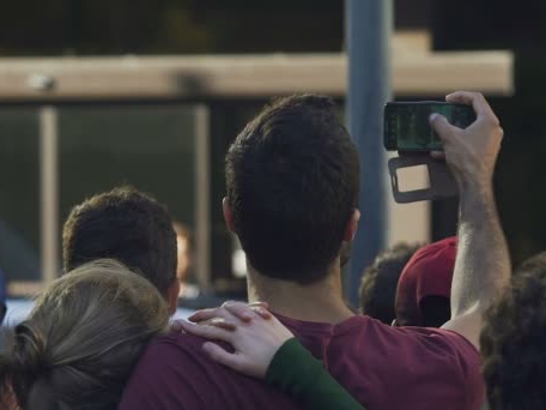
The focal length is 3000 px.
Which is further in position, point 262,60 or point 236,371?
point 262,60

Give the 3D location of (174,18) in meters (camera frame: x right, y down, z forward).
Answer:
(-0.92, -1.74, 28.01)

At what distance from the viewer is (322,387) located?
16.7 ft

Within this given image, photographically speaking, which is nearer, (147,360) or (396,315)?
(147,360)

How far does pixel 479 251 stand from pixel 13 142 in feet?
60.4

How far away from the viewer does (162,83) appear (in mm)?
22115

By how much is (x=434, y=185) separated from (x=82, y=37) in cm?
2284

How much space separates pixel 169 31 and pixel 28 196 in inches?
160

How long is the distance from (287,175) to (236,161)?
16cm

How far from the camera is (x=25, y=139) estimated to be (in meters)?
24.1

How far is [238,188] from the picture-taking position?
17.8 feet

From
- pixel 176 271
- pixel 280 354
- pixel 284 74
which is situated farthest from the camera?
pixel 284 74

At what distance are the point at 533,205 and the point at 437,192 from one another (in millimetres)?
21938

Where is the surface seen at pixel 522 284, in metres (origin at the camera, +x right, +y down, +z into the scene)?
(0.40, 0.13, 4.80)

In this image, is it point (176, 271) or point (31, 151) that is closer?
point (176, 271)

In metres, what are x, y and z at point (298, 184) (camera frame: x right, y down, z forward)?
(0.05, -0.04, 5.34)

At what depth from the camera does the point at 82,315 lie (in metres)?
5.56

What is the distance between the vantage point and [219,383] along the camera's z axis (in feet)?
17.0

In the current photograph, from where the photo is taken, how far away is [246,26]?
92.4ft

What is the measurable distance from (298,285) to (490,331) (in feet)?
2.21

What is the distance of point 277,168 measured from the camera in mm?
5371

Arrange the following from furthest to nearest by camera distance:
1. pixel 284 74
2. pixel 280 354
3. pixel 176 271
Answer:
1. pixel 284 74
2. pixel 176 271
3. pixel 280 354

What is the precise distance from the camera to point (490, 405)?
15.8 feet
